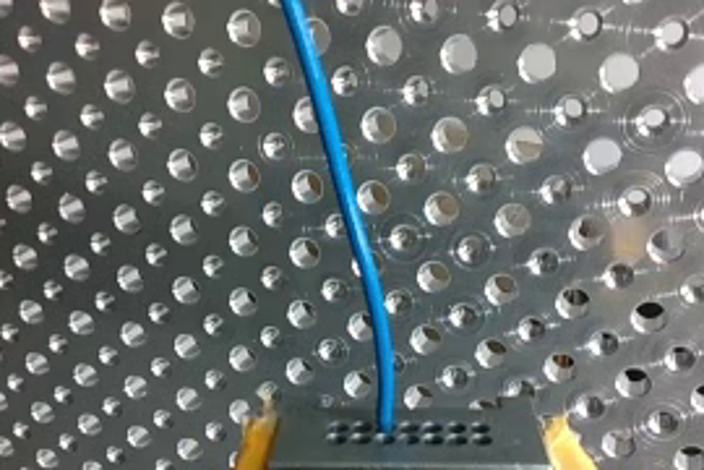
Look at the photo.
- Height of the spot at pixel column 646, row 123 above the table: 0.0 cm
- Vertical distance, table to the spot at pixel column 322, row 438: 11.1 cm
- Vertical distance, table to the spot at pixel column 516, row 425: 10.0 cm
